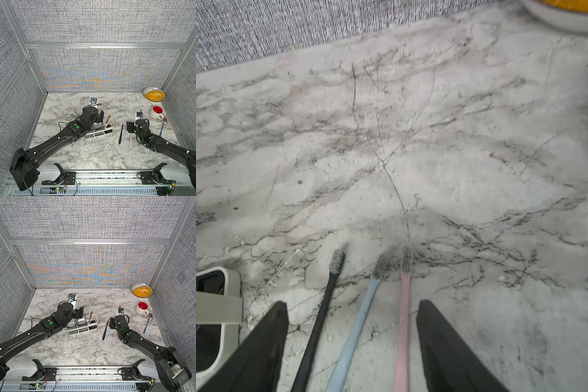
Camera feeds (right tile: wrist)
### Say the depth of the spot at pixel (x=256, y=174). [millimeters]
Approximately 269mm

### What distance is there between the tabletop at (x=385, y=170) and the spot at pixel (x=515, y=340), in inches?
Approximately 6.9in

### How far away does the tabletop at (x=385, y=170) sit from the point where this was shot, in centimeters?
Approximately 25.6cm

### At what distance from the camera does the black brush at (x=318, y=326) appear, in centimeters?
Approximately 18.1cm

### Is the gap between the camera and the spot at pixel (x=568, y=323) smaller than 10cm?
No

